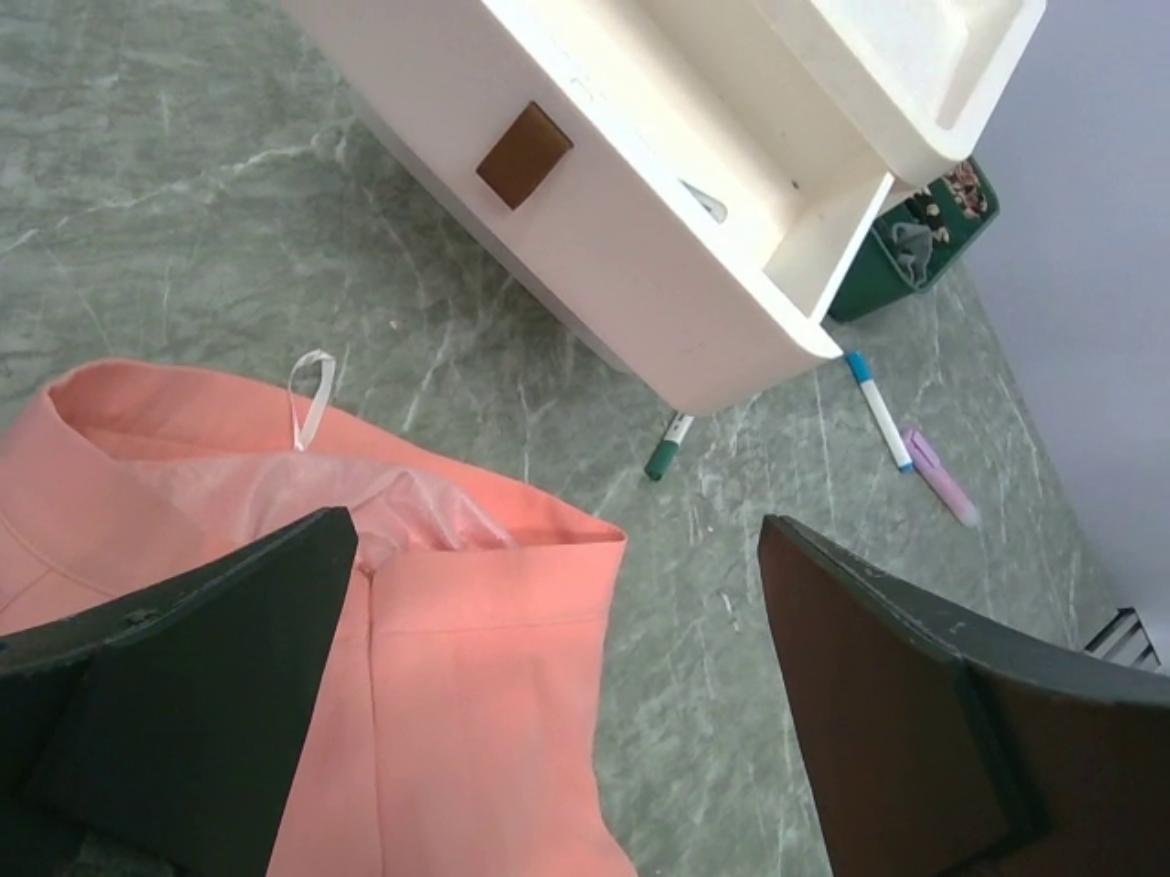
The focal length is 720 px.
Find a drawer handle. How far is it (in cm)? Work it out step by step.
Position in the image: (534, 145)
Edges: (501, 137), (545, 176)
Size in the image = sqrt((545 - 501)^2 + (176 - 137)^2) = 59 px
Actual size: about 2.0 cm
Depth = focal length * actual size / size in the image = 720 * 2.0 / 59 = 24.4 cm
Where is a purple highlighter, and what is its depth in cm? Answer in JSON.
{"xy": [927, 464], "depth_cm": 68.0}
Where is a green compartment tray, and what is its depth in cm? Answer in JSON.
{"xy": [874, 282], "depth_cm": 63.5}
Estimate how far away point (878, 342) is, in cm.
72.1
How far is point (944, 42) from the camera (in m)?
0.39
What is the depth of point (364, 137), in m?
0.45
